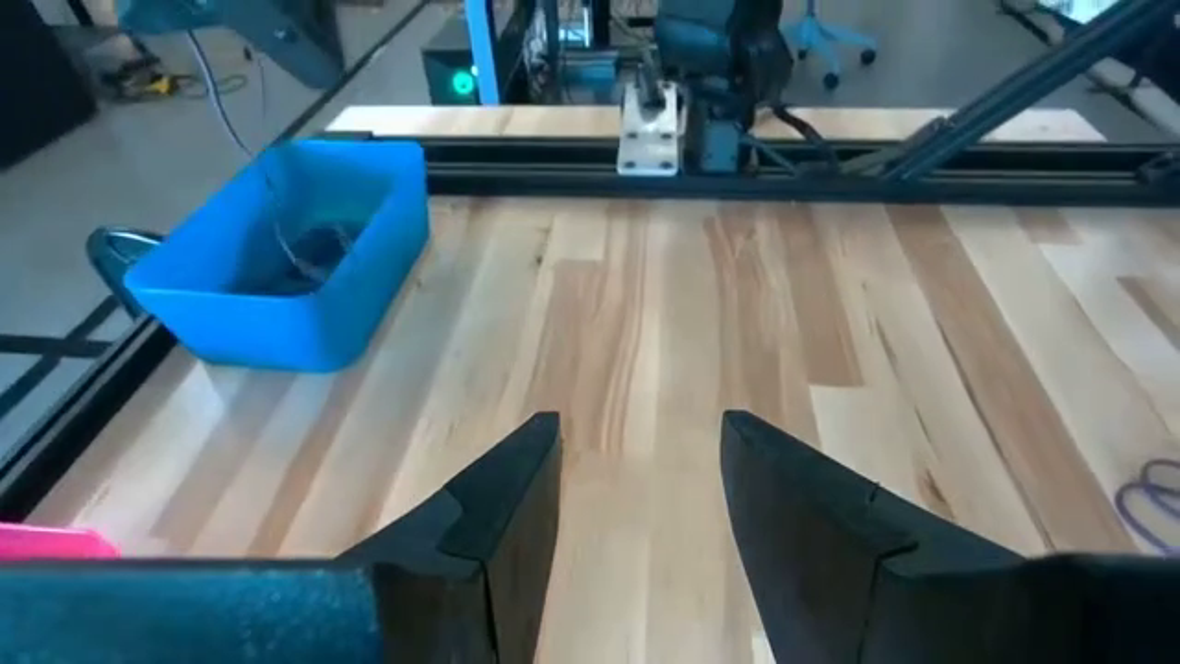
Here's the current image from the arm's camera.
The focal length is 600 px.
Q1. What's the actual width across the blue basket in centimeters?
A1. 19.9

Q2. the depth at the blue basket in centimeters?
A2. 47.9

